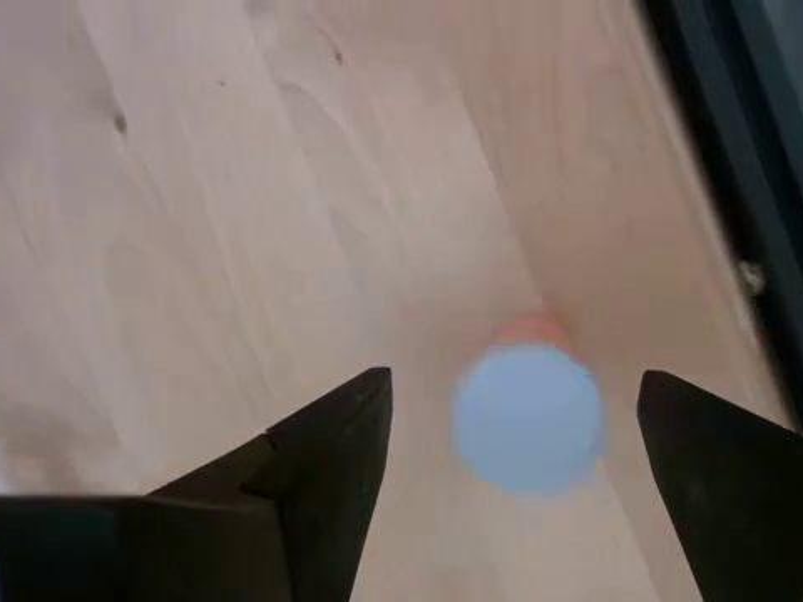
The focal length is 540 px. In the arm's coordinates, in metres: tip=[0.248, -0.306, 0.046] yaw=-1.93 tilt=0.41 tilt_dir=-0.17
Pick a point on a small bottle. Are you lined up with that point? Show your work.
Small bottle: pixel (526, 420)
Where the gripper would land: (516, 401)
Gap right in the picture ≈ 0.001 m
Gap up in the picture ≈ -0.001 m
Picture right, in the arm's axes = (cos(yaw), sin(yaw)) = (cos(-1.93), sin(-1.93)) = (-0.352, -0.936)
Picture up, in the arm's axes = (-sin(yaw), cos(yaw)) = (0.936, -0.352)
Move = gap right · picture right + gap up · picture up = 0.001 · (-0.352, -0.936) + (-0.001) · (0.936, -0.352) = (-0.001, -0.001) m
Target = tip + move = (0.248, -0.306) + (-0.001, -0.001) = (0.247, -0.307) m
Distance to move = √((-0.001)² + (-0.001)²) = 0.001 m
Lined up (within 0.02 m)? 0.001 < 0.02, so yes
